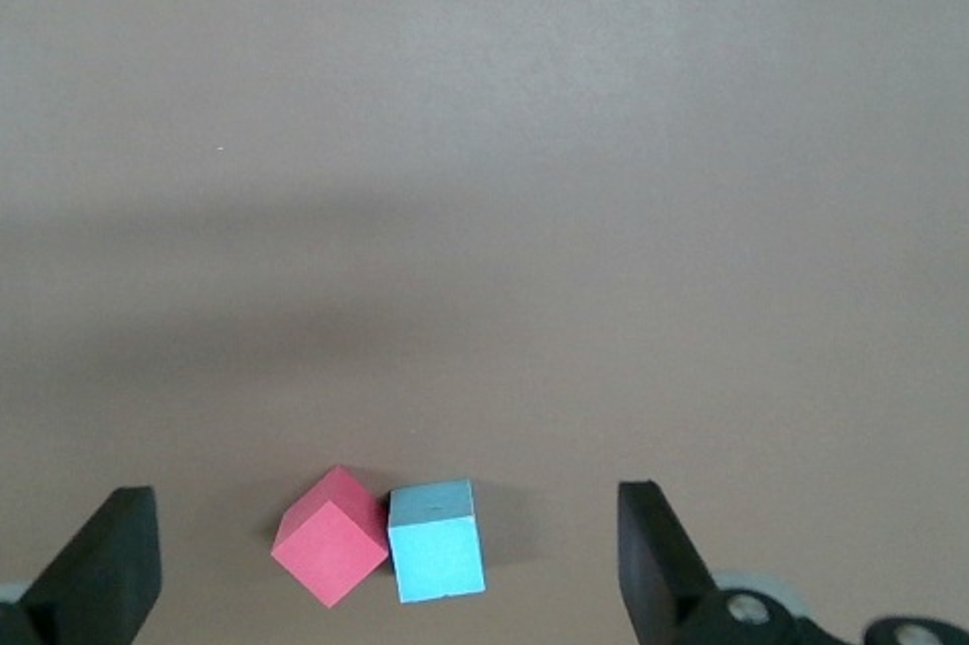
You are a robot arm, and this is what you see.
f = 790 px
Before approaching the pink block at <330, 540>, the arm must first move 0.06 meters to the left and 0.22 meters down.
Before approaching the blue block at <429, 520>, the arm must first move 0.01 meters to the right and 0.21 meters down.
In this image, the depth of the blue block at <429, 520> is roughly 0.56 meters.
